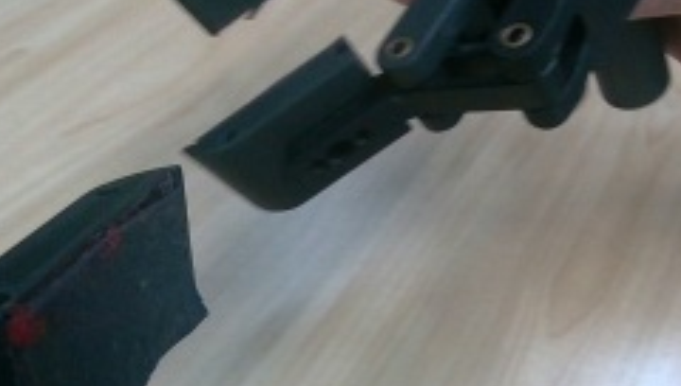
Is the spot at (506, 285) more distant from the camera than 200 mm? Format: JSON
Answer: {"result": true}
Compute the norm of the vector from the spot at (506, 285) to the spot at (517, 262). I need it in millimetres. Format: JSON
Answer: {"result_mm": 13}
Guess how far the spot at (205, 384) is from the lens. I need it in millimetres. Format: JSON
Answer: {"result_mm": 229}
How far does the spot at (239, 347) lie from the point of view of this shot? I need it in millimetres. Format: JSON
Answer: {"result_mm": 237}
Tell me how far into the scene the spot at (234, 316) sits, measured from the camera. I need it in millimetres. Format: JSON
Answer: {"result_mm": 244}
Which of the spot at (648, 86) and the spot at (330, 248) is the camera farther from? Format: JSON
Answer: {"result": "spot at (330, 248)"}
